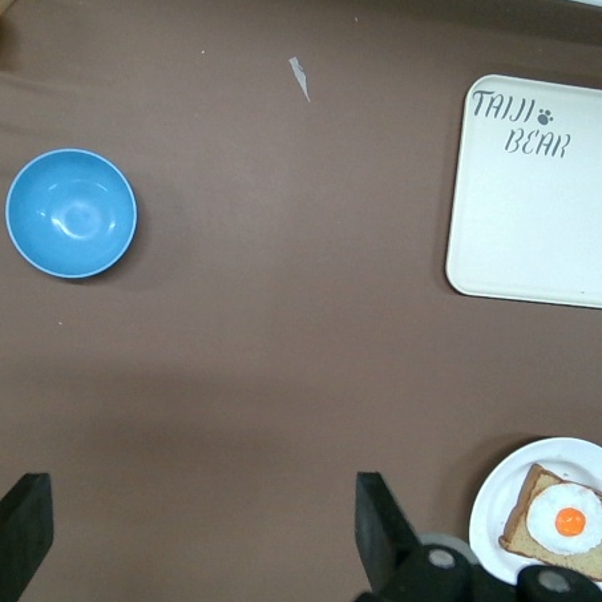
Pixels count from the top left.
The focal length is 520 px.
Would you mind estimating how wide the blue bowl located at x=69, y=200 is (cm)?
13.4 cm.
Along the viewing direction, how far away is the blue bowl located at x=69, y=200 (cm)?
56.8 cm.
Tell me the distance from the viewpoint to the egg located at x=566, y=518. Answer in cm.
61.3 cm.
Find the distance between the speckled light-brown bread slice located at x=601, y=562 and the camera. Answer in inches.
24.3 in.
